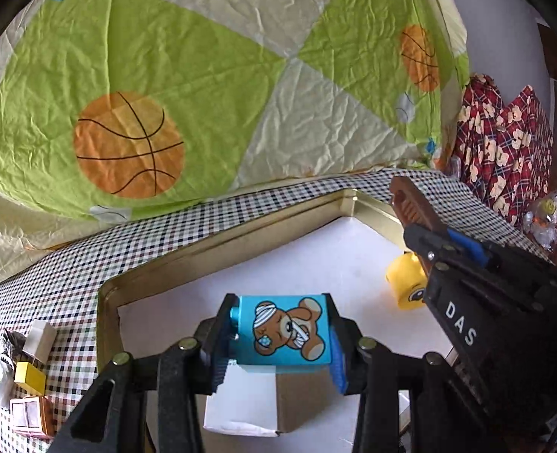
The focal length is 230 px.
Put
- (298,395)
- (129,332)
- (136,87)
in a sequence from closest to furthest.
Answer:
(298,395)
(129,332)
(136,87)

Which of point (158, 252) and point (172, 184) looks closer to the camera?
point (158, 252)

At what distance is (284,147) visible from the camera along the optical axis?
33.7 cm

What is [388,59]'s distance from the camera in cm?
30.9

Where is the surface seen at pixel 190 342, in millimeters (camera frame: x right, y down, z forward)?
(-33, 43, 73)

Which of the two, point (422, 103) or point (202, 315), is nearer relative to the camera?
point (202, 315)

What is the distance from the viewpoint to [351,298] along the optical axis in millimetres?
187

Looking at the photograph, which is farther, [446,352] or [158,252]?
[158,252]

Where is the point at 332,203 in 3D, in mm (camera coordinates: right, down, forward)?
(64, -27, 267)

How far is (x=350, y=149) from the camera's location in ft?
1.25

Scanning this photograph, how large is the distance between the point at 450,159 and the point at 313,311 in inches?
27.54

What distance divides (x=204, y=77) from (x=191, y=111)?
0.05 m

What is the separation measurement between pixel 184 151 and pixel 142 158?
5.9 centimetres

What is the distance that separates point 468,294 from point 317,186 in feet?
1.08

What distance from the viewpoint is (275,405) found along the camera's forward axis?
97 mm

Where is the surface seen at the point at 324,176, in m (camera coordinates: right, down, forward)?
(0.082, -0.090, 0.397)

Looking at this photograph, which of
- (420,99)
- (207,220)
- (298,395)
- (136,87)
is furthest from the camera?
(420,99)

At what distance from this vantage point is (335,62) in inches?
11.35

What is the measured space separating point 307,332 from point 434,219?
0.374ft

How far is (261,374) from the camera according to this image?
4.47 inches

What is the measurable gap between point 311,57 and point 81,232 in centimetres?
46.4

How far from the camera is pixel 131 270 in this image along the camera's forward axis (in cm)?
16.6

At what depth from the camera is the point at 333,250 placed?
0.24 meters
